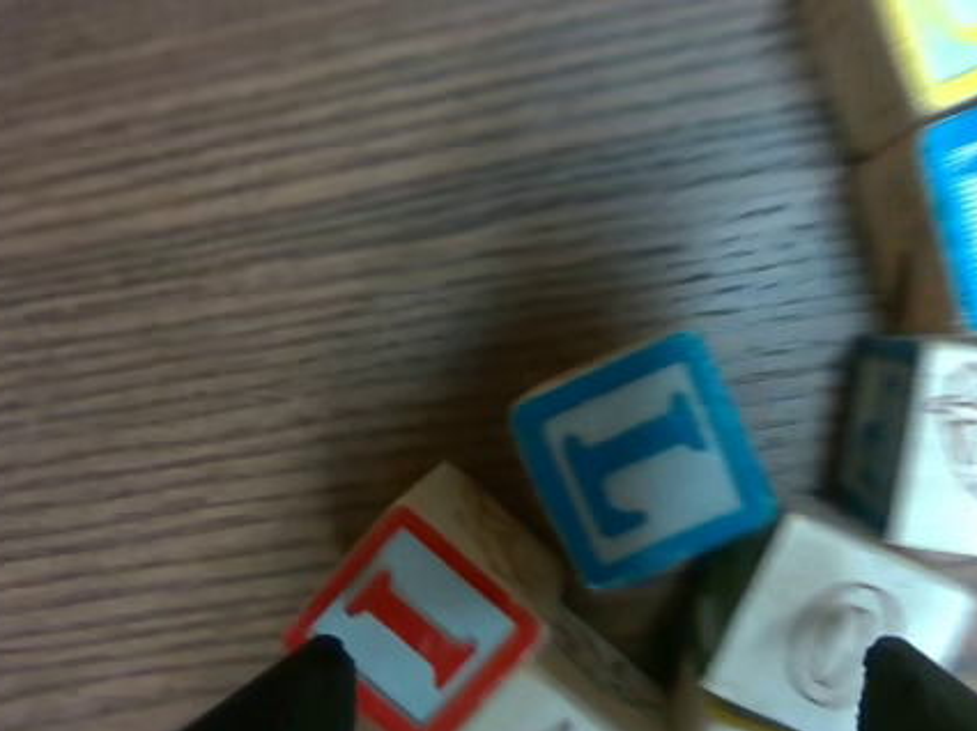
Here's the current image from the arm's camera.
Question: does the cube @ 631,435 fall within 4.3 cm of gripper tips
Answer: Yes.

